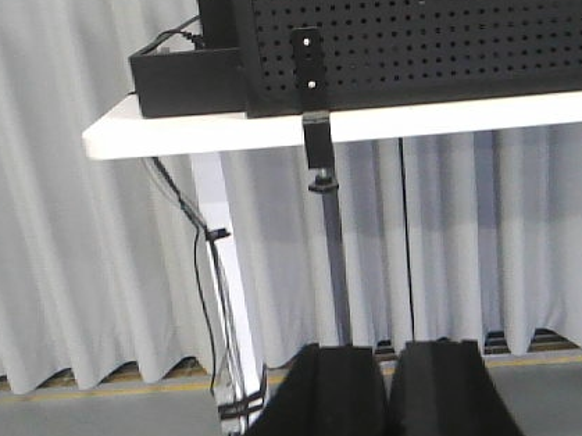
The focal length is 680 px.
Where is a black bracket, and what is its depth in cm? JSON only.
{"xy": [306, 38], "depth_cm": 74.6}
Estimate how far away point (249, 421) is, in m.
1.201
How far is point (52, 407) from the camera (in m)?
1.700
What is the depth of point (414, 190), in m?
1.530
